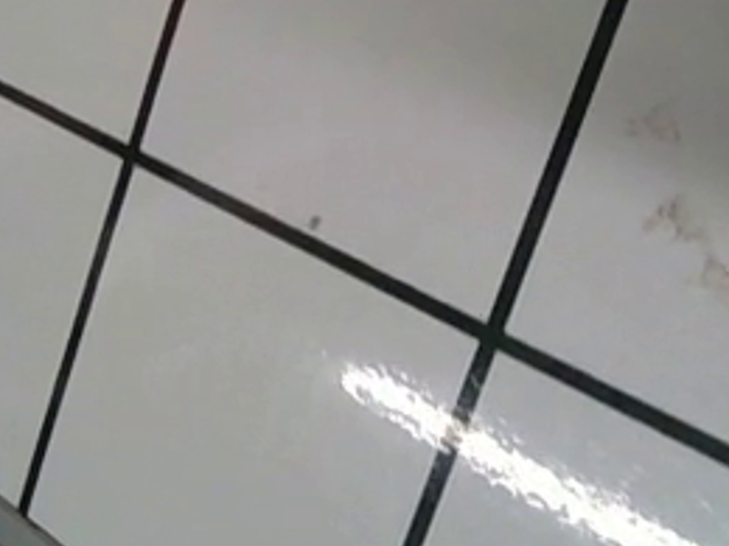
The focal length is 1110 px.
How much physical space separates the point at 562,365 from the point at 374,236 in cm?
4.7

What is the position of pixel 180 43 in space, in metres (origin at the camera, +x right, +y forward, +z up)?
(-0.043, 0.254, 0.054)

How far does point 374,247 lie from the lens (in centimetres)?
23.2

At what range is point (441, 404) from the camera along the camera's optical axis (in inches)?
8.91

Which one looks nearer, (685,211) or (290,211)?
(685,211)

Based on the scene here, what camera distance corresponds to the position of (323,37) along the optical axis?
23.4 centimetres

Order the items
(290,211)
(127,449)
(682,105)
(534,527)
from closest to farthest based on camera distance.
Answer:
(682,105)
(534,527)
(290,211)
(127,449)

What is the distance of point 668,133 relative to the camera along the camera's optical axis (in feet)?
0.657

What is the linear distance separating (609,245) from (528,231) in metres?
0.016

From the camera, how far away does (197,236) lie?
0.255 meters

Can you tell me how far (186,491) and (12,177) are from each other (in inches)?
3.65

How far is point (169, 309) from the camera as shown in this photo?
10.22 inches

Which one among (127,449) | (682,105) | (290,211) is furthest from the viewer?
(127,449)

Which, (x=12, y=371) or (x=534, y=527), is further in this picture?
(x=12, y=371)

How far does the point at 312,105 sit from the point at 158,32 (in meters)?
0.047

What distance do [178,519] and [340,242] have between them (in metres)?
0.078

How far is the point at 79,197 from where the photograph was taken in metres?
0.272

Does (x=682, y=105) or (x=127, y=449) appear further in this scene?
(x=127, y=449)

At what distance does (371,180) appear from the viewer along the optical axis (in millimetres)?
231

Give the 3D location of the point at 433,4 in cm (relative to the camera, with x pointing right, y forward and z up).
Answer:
(1.4, 22.1, 5.5)

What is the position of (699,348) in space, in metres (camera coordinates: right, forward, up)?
(0.059, 0.200, -0.013)

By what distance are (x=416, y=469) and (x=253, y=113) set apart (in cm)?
8.4

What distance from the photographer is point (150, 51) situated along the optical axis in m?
0.258
